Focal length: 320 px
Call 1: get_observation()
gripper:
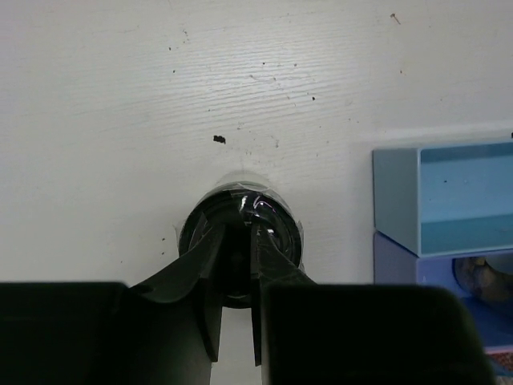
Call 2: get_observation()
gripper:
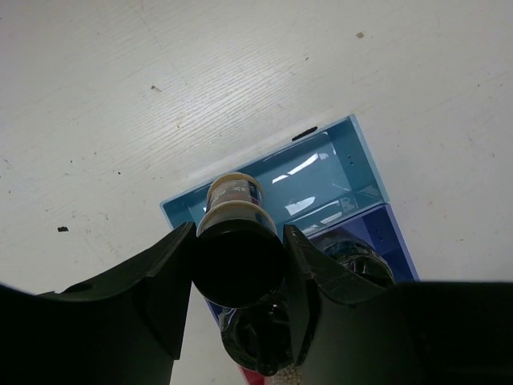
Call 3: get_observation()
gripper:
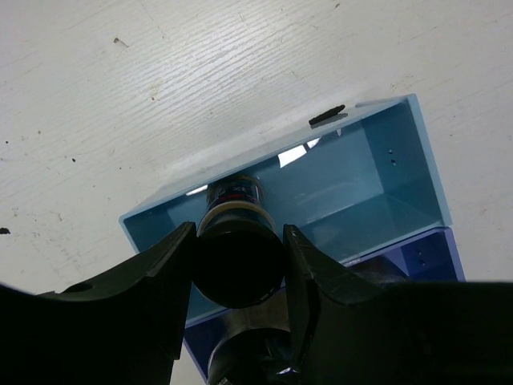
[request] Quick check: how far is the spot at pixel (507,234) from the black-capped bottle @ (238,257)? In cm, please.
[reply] Looks like 24.6 cm.
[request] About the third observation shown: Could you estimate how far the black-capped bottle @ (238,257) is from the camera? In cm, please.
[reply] 12.8 cm, roughly.
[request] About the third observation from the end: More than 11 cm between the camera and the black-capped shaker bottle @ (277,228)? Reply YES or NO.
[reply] YES
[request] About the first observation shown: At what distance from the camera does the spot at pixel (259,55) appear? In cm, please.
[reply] 25.6 cm, roughly.
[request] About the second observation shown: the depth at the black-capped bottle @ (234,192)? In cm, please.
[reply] Roughly 17.4 cm from the viewpoint.
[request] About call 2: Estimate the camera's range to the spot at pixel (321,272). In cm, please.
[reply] Around 8.7 cm.
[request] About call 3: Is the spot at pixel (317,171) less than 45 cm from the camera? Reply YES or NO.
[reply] YES
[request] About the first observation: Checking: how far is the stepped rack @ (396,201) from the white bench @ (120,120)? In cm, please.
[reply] I get 22.7 cm.
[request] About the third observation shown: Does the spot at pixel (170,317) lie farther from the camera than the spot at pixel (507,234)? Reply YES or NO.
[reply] NO
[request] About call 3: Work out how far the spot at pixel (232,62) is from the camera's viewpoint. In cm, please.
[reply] It's about 21.9 cm away.
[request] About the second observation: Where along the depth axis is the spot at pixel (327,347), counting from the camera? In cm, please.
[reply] Close to 6.5 cm.
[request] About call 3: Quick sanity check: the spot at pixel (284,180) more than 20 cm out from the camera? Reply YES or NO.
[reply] YES
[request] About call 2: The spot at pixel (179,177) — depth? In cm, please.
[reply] I'd say 31.9 cm.
